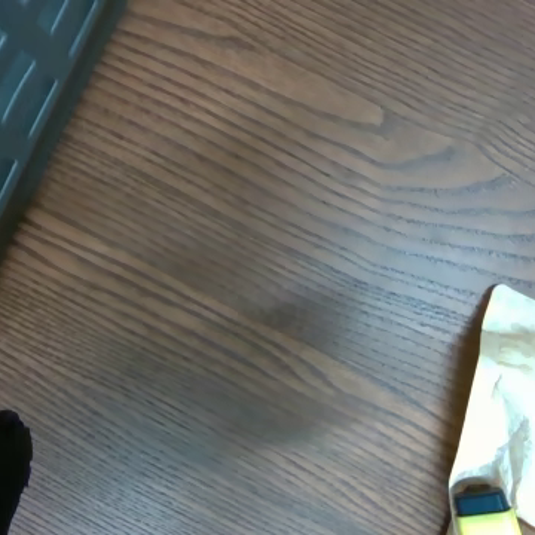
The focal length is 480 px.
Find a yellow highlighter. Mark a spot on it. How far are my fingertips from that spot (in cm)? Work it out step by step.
Where the fingertips would meet: at (283, 439), depth: about 9.5 cm
Yellow highlighter: at (485, 511), depth: about 20.9 cm
Ahead = object depth - fingertip depth = 20.9 - 9.5 = 11.4 cm
Right of the fingertips: about 8.7 cm
Down from the fingertips: about 7.3 cm
Total distance = sqrt(ahead^2 + right^2 + down^2) = sqrt(11.4^2 + 8.7^2 + 7.3^2) = 16.1 cm
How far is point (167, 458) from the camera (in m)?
0.24
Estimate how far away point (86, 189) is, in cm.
23.8
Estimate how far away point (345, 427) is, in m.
0.24
